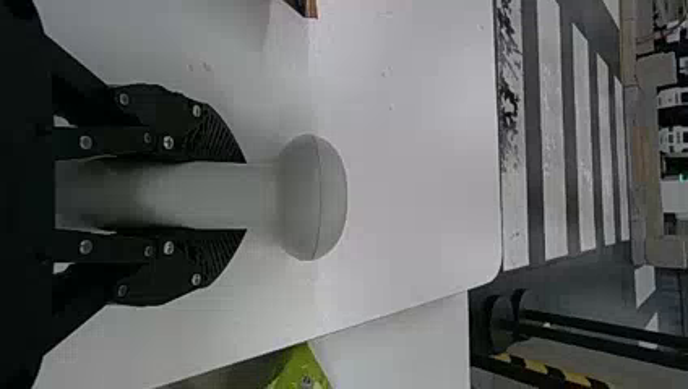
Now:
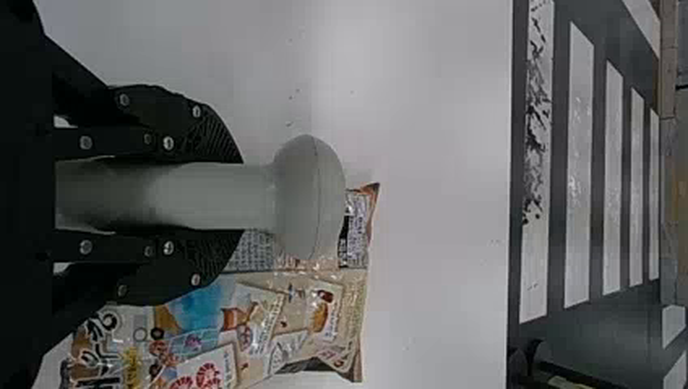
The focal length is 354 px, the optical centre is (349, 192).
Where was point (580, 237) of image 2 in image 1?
[556, 192]
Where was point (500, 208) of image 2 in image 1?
out of view
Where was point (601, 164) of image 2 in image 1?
[572, 123]
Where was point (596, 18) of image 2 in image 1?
out of view
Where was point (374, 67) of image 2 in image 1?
out of view
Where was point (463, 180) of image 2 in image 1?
out of view
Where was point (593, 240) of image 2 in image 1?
[569, 196]
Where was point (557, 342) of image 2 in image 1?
[540, 294]
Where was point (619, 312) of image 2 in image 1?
[596, 269]
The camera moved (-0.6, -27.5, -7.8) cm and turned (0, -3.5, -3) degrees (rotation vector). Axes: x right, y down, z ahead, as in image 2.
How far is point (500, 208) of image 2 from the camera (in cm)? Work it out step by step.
Match in image 1: out of view, so can't triangulate
Estimated depth ≈ 51.6 cm
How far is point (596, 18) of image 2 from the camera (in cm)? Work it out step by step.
Match in image 1: out of view, so can't triangulate
Estimated depth ≈ 317.0 cm
